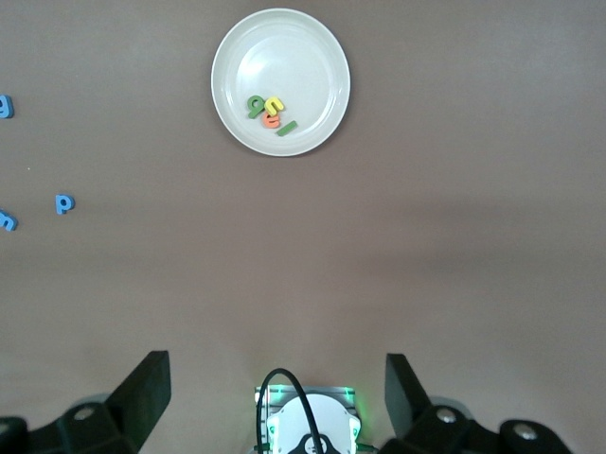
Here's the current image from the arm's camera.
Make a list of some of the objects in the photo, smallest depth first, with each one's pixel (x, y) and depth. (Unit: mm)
1. white plate: [287, 54]; 526 mm
2. orange letter: [273, 122]; 551 mm
3. blue letter: [63, 202]; 607 mm
4. blue letter: [7, 221]; 610 mm

